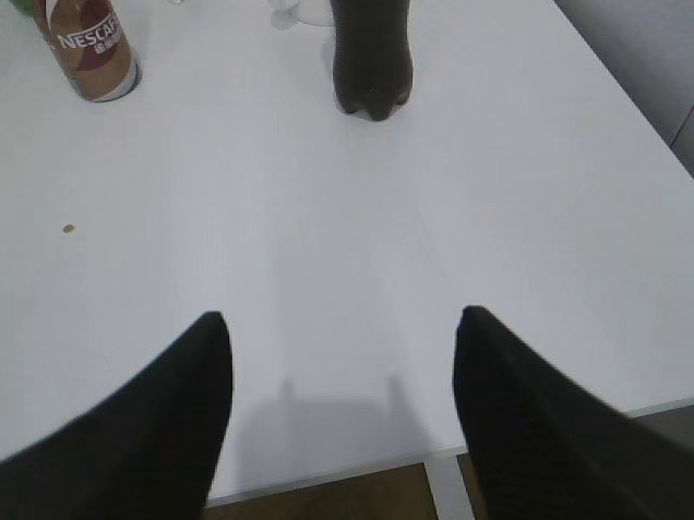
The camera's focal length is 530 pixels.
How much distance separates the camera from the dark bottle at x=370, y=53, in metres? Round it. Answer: I'd estimate 0.35 m.
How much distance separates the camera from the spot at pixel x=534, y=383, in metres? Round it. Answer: I'd estimate 0.09 m.
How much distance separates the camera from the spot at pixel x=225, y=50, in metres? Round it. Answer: I'd estimate 0.45 m.
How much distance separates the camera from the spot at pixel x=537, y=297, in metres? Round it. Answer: I'd estimate 0.31 m.
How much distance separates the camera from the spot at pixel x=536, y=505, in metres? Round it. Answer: I'd estimate 0.08 m.
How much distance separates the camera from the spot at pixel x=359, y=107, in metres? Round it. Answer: I'd estimate 0.39 m.
